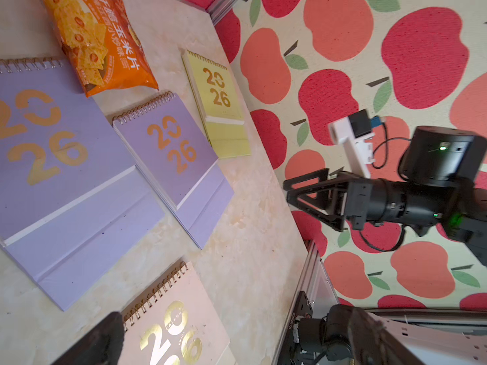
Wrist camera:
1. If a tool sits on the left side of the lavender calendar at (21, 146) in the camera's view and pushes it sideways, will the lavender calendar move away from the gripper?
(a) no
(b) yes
(a) no
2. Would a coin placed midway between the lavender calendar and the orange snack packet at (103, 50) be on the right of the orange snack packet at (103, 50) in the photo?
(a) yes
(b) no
(b) no
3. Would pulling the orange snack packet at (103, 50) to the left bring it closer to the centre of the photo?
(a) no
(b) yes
(a) no
